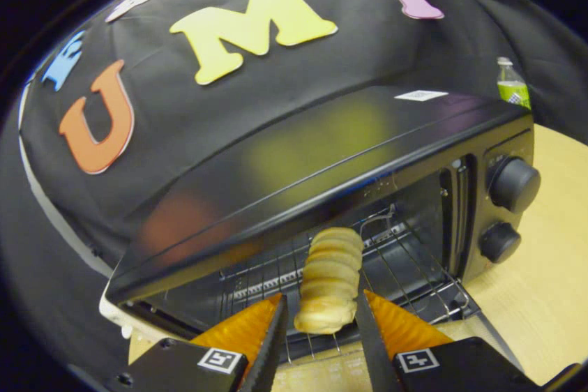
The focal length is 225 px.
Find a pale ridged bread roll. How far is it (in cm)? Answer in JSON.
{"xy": [330, 285], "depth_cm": 14.6}
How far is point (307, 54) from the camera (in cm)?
39.2
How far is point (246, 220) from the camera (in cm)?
8.9
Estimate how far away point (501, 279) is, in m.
0.168
